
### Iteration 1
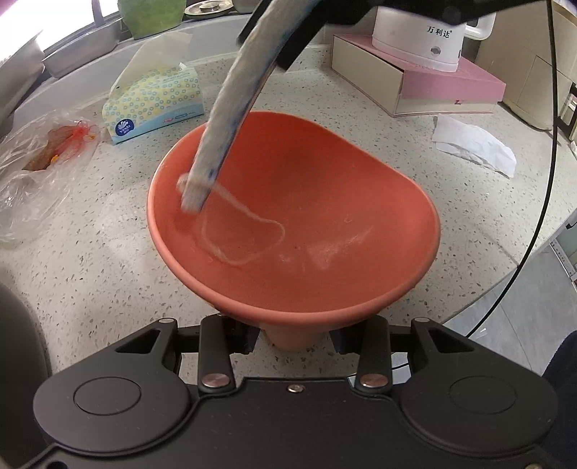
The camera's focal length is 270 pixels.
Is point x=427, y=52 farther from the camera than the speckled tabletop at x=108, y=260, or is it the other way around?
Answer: point x=427, y=52
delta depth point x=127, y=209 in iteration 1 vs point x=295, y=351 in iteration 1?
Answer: 62 mm

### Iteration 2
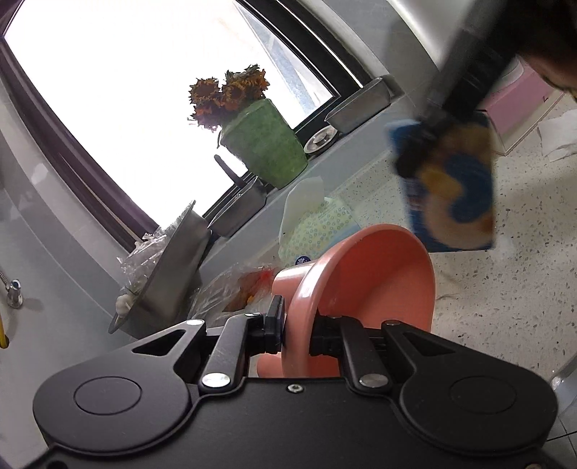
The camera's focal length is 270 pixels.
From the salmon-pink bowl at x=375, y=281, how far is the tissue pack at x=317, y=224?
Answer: 228 mm
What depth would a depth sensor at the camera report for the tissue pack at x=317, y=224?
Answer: 401 mm
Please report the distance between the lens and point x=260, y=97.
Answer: 448 mm

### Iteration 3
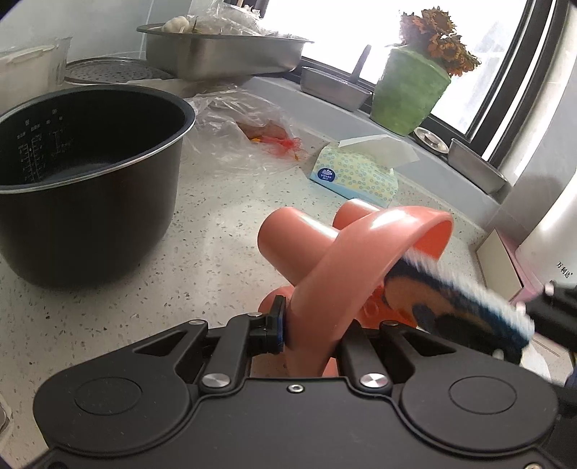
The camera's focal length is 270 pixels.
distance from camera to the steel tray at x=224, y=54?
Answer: 347 mm
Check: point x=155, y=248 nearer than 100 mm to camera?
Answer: no
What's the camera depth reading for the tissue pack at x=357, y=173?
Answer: 382 mm

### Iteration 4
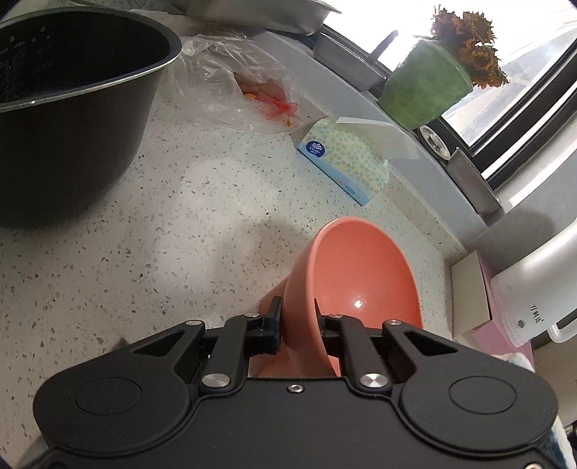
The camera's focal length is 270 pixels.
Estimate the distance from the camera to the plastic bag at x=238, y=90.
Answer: 318 mm
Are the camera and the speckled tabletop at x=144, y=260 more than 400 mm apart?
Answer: no
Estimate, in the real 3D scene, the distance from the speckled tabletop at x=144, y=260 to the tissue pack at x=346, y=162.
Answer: 280 mm
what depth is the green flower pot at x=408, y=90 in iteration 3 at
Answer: 381 mm
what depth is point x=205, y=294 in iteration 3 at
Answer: 206 mm
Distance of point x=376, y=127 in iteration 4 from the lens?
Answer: 318 mm
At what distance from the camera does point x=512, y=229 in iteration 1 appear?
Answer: 216 mm
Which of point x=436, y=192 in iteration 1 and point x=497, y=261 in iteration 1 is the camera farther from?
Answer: point x=436, y=192 in iteration 1
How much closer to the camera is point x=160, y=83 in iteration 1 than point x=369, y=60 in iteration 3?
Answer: 218 mm
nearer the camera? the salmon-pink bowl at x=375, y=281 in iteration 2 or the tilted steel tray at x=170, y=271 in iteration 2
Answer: the salmon-pink bowl
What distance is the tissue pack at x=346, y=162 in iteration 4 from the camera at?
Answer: 352 mm
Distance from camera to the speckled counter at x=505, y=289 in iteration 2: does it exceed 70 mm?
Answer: yes
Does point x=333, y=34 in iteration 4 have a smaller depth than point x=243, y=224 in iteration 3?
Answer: no
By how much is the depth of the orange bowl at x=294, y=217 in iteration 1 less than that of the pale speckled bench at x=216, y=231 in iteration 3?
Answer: 89 mm
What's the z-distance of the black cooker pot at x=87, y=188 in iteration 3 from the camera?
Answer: 101 mm
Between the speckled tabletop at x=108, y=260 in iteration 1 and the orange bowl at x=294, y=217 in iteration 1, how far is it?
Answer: 160 mm
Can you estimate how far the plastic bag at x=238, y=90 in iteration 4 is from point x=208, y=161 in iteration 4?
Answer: 133 mm
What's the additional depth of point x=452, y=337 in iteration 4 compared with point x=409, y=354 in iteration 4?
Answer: 264 mm
